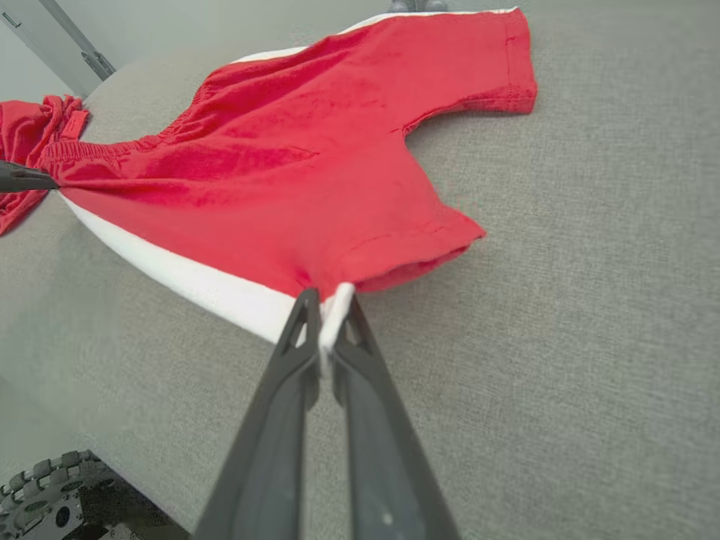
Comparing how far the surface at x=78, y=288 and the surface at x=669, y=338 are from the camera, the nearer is the surface at x=669, y=338.
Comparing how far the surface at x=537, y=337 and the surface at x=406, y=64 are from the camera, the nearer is the surface at x=537, y=337.
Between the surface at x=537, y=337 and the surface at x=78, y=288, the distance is 0.388 m.
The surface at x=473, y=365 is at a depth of 0.208 m.
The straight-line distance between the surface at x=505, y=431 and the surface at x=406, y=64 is 0.278 m.
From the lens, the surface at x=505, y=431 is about 0.191 m away.
